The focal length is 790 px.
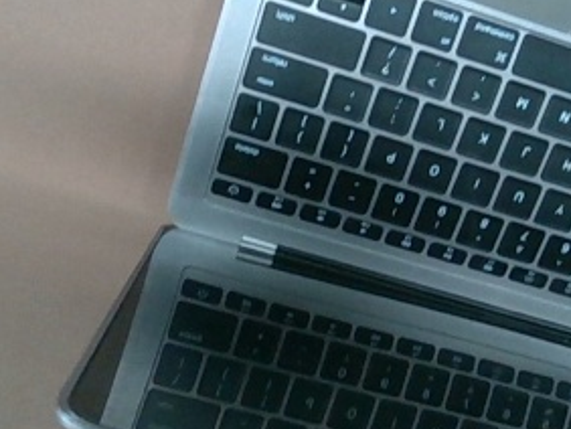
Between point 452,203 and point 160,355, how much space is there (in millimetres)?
149

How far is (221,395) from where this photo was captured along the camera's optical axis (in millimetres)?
221

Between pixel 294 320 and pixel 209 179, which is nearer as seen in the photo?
pixel 294 320

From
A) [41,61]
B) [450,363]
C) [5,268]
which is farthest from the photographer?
[5,268]

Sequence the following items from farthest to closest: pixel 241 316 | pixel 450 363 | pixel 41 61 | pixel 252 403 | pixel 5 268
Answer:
pixel 5 268 > pixel 41 61 > pixel 450 363 > pixel 241 316 > pixel 252 403

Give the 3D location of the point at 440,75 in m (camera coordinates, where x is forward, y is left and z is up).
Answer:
(0.305, -0.061, 0.054)

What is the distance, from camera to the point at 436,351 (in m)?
0.291

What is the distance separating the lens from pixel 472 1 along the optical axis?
29.6 cm

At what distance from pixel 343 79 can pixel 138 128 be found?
0.085 m

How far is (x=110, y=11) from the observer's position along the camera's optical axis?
302 millimetres

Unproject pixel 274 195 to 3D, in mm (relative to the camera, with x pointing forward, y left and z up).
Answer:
(322, 4, 8)

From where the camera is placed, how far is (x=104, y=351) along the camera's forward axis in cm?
20.0

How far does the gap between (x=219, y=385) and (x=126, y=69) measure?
143 mm

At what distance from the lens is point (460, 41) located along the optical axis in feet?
0.988

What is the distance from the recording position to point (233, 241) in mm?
329

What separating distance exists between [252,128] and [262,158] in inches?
0.52

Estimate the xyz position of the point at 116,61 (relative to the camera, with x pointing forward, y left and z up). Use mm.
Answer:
(309, 67, 60)

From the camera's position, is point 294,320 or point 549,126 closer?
point 294,320

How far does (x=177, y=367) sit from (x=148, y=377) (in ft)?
0.042

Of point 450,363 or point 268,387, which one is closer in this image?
point 268,387

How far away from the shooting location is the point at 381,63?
304 mm

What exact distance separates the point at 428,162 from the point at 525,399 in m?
0.098

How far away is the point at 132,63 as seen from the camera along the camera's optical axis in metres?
0.309
